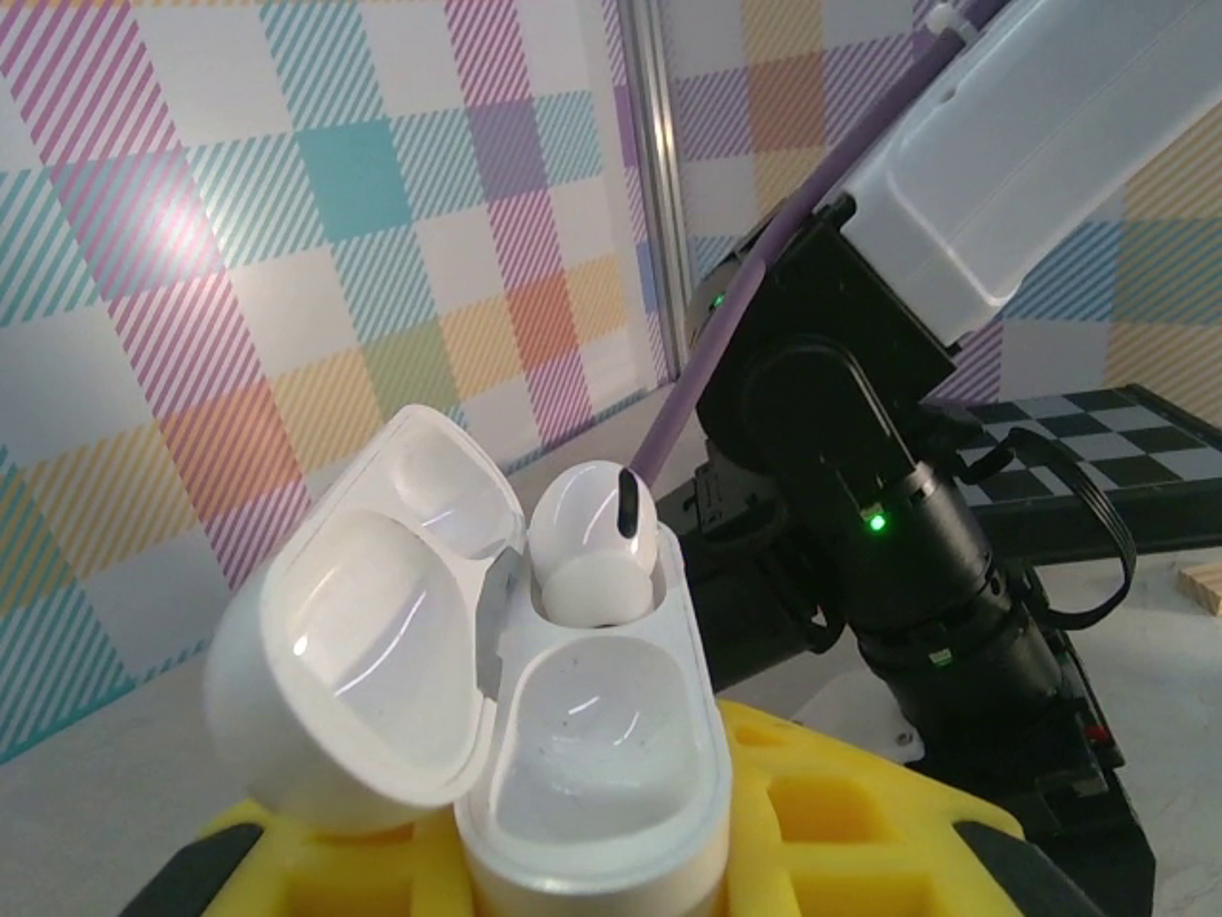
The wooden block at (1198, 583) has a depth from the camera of 43 centimetres.
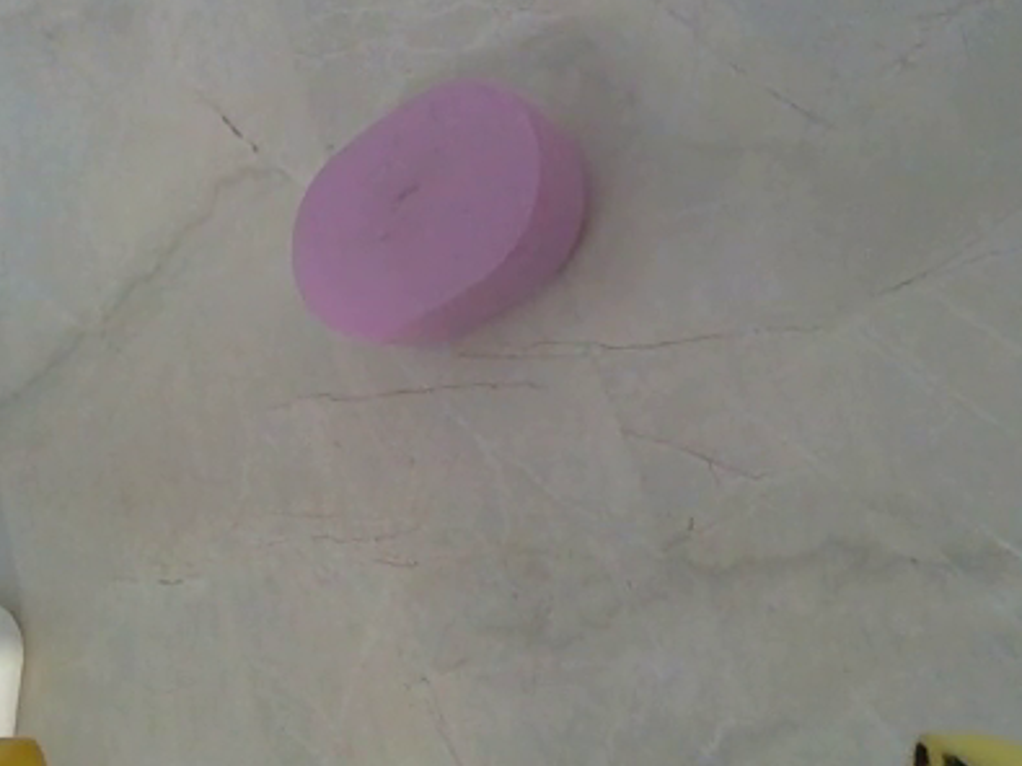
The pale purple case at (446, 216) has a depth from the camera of 18 centimetres.
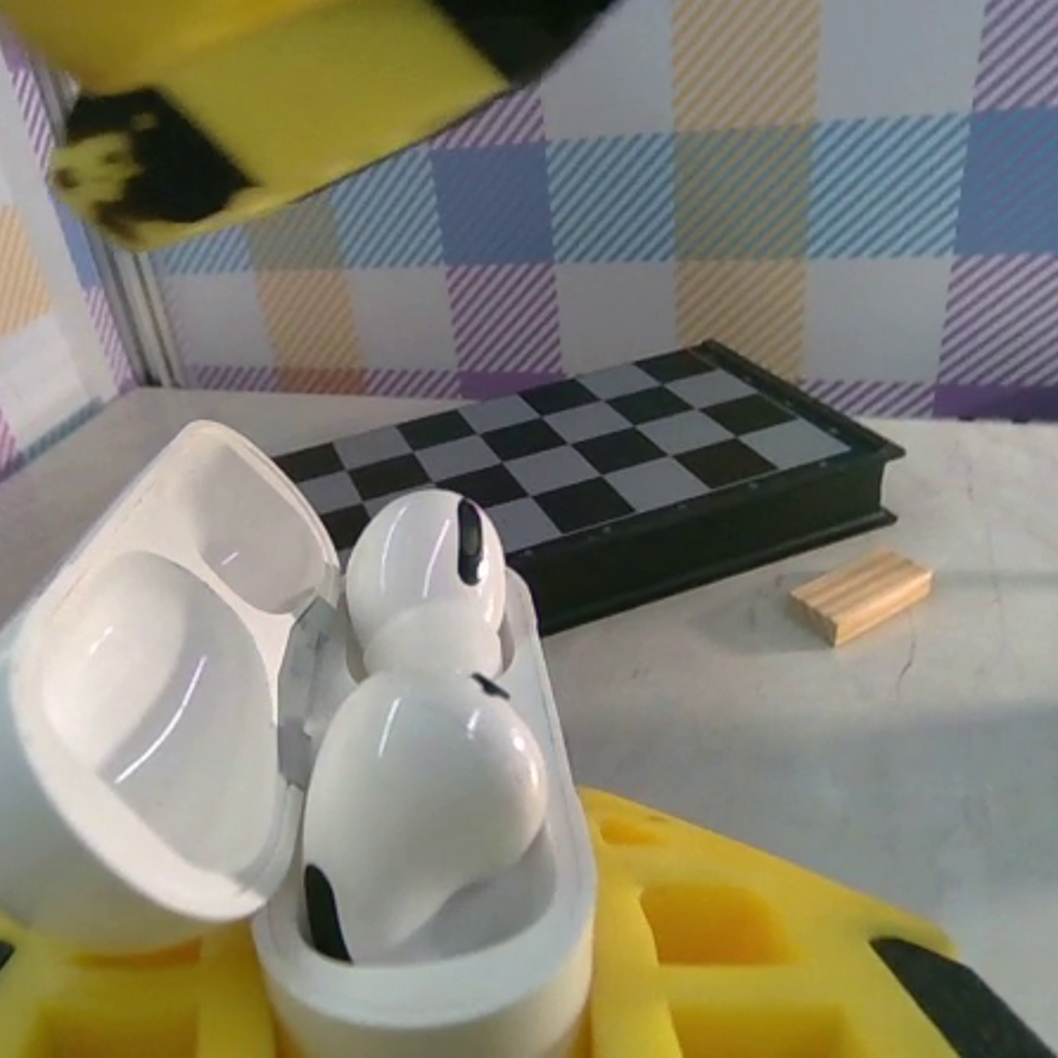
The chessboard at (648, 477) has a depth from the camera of 47 centimetres.
